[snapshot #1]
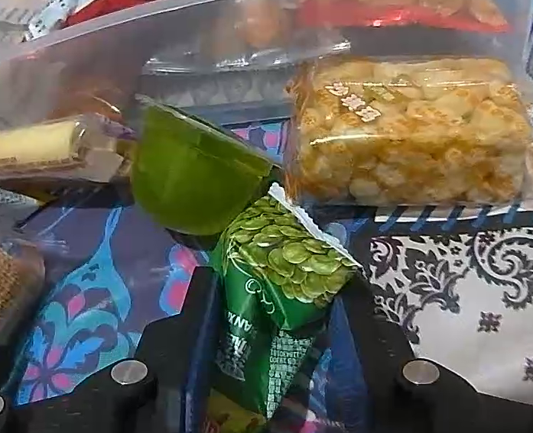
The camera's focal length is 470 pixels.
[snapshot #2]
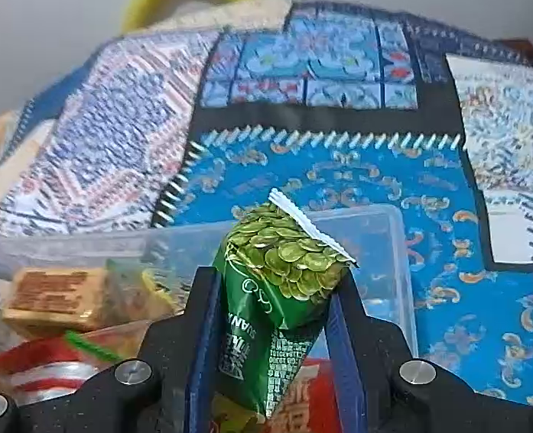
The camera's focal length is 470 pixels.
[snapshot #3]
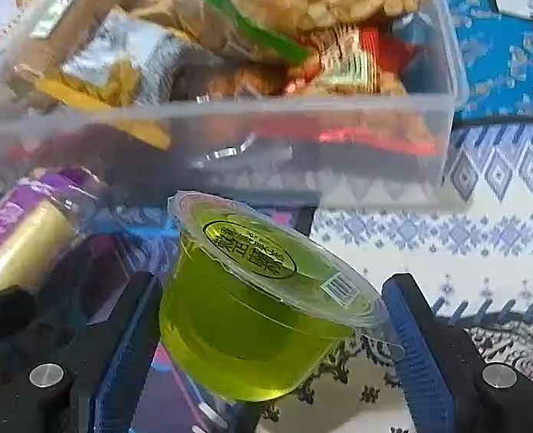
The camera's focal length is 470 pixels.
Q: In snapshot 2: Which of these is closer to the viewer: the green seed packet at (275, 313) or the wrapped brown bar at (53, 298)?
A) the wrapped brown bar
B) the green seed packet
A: B
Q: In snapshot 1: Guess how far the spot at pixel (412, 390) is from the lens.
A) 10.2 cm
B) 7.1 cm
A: B
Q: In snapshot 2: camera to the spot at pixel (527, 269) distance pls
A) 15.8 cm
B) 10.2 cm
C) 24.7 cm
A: C
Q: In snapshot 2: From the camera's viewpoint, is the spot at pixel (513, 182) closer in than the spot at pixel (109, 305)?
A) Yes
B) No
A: B
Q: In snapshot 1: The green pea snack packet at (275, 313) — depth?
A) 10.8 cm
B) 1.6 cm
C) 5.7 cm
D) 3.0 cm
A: A
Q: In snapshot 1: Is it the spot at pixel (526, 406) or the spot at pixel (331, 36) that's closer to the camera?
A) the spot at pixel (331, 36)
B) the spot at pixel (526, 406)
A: B
